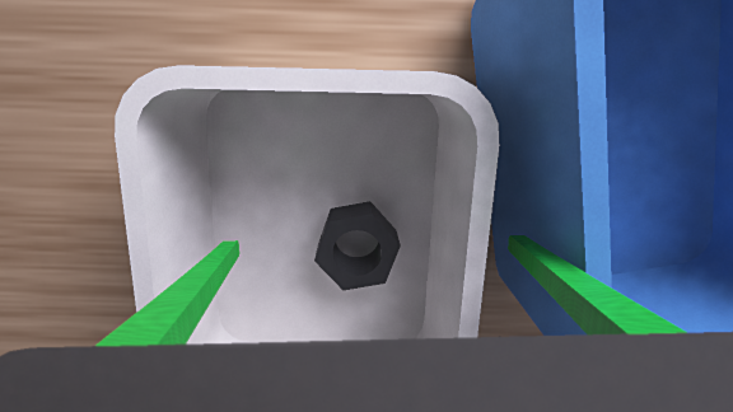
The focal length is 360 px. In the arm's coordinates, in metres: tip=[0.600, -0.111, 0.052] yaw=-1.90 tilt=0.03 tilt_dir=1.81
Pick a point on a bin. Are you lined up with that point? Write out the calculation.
Bin: at (290, 187)
Where the gripper would land: (371, 216)
Error right in the image: about -0.042 m
Error up in the image: about 0.009 m
Image right, in the arm's axes = (cos(yaw), sin(yaw)) = (cos(-1.90), sin(-1.90)) = (-0.323, -0.946)
Image up, in the arm's axes = (-sin(yaw), cos(yaw)) = (0.946, -0.323)
Move = error right * image right + error up * image up = -0.042 * (-0.323, -0.946) + 0.009 * (0.946, -0.323) = (0.022, 0.037) m
Goal = tip + move = (0.600, -0.111) + (0.022, 0.037) = (0.622, -0.074) m
Length of the move = sqrt(0.022^2 + 0.037^2) = 0.043 m
Lined up (within 0.02 m)? 0.043 >= 0.02, so no
